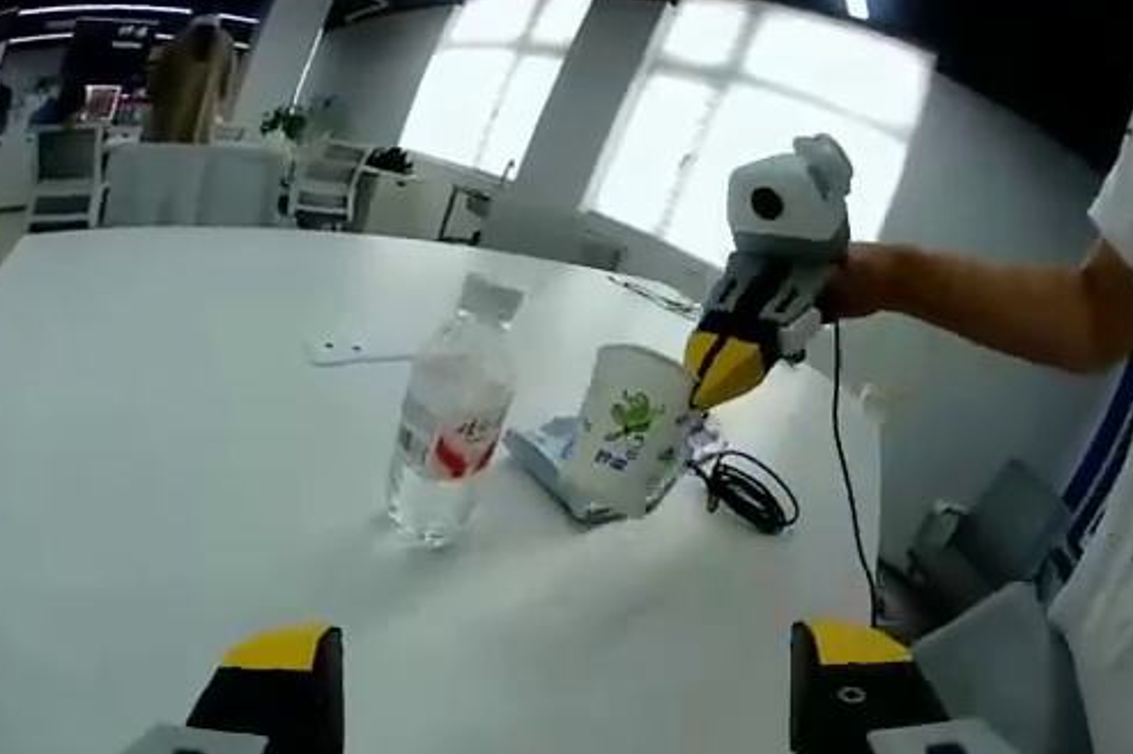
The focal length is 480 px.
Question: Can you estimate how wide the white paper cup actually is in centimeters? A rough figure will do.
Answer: 6 cm

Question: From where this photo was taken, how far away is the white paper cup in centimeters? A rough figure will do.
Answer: 25 cm

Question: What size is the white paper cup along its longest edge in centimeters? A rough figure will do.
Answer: 9 cm

